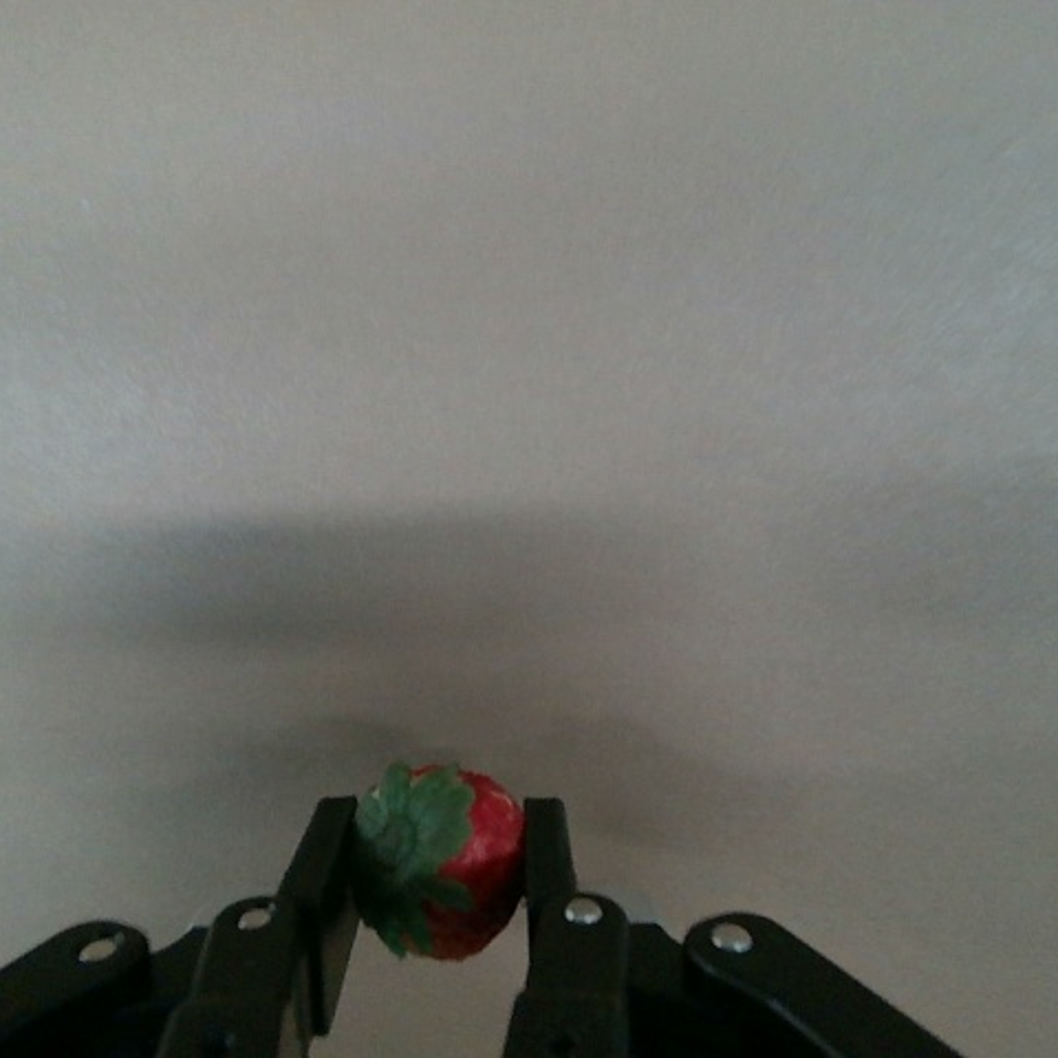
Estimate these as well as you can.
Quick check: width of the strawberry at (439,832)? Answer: I'd put it at 2.8 centimeters.
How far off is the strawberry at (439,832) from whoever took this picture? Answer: It's roughly 13.5 centimeters from the lens.
